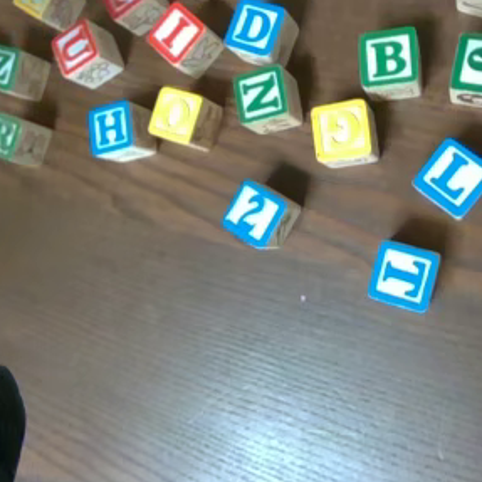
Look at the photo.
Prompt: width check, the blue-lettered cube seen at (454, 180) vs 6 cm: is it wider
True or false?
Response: False.

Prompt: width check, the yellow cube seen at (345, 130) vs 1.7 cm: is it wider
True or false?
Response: True.

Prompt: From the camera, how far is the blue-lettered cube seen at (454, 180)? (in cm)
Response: 27.1 cm.

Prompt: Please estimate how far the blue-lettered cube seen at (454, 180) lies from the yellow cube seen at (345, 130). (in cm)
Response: 6.2 cm.

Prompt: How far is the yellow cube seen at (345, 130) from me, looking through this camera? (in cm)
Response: 29.1 cm.

